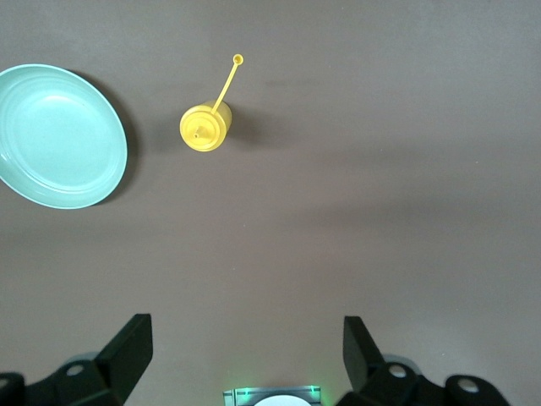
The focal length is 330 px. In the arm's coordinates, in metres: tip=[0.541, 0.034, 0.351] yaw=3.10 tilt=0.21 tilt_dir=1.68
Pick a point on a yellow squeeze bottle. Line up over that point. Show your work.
Yellow squeeze bottle: pixel (205, 123)
Going straight down, the gripper lands at: (255, 171)
Error right in the picture ≈ -0.047 m
Error up in the picture ≈ 0.083 m
Picture right, in the arm's axes = (cos(yaw), sin(yaw)) = (cos(3.10), sin(3.10)) = (-0.999, 0.042)
Picture up, in the arm's axes = (-sin(yaw), cos(yaw)) = (-0.042, -0.999)
Move = error right × picture right + error up × picture up = -0.047 × (-0.999, 0.042) + 0.083 × (-0.042, -0.999) = (0.043, -0.085) m
New position = tip + move = (0.541, 0.034) + (0.043, -0.085) = (0.584, -0.051) m
Length of the move = √(0.043² + (-0.085)²) = 0.095 m
Lined up before moving (within 0.02 m)? 0.095 ≥ 0.02, so no
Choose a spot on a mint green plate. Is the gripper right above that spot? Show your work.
Mint green plate: pixel (62, 139)
Going straight down, the gripper lands at: (255, 171)
Error right in the picture ≈ -0.276 m
Error up in the picture ≈ 0.054 m
Picture right, in the arm's axes = (cos(yaw), sin(yaw)) = (cos(3.10), sin(3.10)) = (-0.999, 0.042)
Picture up, in the arm's axes = (-sin(yaw), cos(yaw)) = (-0.042, -0.999)
Move = error right × picture right + error up × picture up = -0.276 × (-0.999, 0.042) + 0.054 × (-0.042, -0.999) = (0.273, -0.066) m
New position = tip + move = (0.541, 0.034) + (0.273, -0.066) = (0.814, -0.032) m
Length of the move = √(0.273² + (-0.066)²) = 0.281 m
Lined up (within 0.02 m)? 0.281 ≥ 0.02, so no
